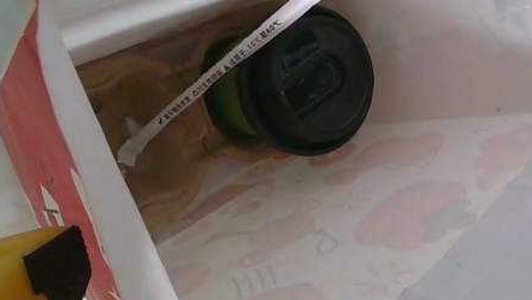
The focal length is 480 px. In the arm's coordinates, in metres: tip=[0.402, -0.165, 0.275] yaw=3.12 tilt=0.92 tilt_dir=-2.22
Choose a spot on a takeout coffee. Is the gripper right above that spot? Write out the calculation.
Takeout coffee: at (301, 83)
Going straight down, the gripper lands at: (64, 215)
Gap right in the image ≈ 0.086 m
Gap up in the image ≈ 0.073 m
Image right, in the arm's axes = (cos(yaw), sin(yaw)) = (cos(3.12), sin(3.12)) = (-1.000, 0.022)
Image up, in the arm's axes = (-sin(yaw), cos(yaw)) = (-0.022, -1.000)
Move = gap right × image right + gap up × image up = 0.086 × (-1.000, 0.022) + 0.073 × (-0.022, -1.000) = (-0.088, -0.071) m
Target = tip + move = (0.402, -0.165) + (-0.088, -0.071) = (0.314, -0.236) m
Distance to move = √((-0.088)² + (-0.071)²) = 0.113 m
Lined up (within 0.02 m)? 0.113 ≥ 0.02, so no
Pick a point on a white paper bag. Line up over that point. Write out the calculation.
White paper bag: at (516, 29)
Going straight down, the gripper lands at: (64, 215)
Gap right in the image ≈ 0.155 m
Gap up in the image ≈ 0.094 m
Image right, in the arm's axes = (cos(yaw), sin(yaw)) = (cos(3.12), sin(3.12)) = (-1.000, 0.022)
Image up, in the arm's axes = (-sin(yaw), cos(yaw)) = (-0.022, -1.000)
Move = gap right × image right + gap up × image up = 0.155 × (-1.000, 0.022) + 0.094 × (-0.022, -1.000) = (-0.157, -0.091) m
Target = tip + move = (0.402, -0.165) + (-0.157, -0.091) = (0.245, -0.256) m
Distance to move = √((-0.157)² + (-0.091)²) = 0.181 m
Lined up already (within 0.02 m)? 0.181 ≥ 0.02, so no
